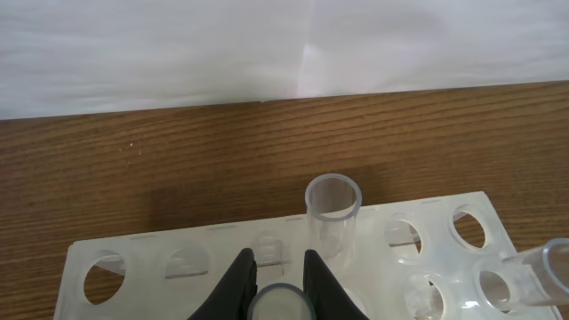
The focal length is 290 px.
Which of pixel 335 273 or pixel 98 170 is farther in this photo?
pixel 98 170

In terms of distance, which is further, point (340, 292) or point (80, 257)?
point (80, 257)

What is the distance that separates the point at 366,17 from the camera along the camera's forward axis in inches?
8.45

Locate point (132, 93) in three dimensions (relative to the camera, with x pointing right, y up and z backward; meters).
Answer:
(-0.129, 0.059, -0.250)

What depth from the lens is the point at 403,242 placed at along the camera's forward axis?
0.13 m

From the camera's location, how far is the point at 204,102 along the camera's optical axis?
27.0cm

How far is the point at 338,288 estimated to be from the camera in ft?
0.24

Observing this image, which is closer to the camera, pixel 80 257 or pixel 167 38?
pixel 80 257

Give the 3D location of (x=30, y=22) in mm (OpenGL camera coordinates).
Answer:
(-164, 91, -188)

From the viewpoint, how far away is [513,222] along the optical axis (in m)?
0.22

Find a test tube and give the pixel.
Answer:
(280, 304)

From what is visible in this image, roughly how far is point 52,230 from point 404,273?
235 millimetres

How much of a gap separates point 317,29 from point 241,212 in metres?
0.15

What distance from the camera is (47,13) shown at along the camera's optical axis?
185 millimetres

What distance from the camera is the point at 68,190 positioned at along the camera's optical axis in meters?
0.22

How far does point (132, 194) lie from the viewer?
0.22 meters

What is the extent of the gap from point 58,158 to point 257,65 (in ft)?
0.60

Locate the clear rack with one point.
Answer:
[160,267]
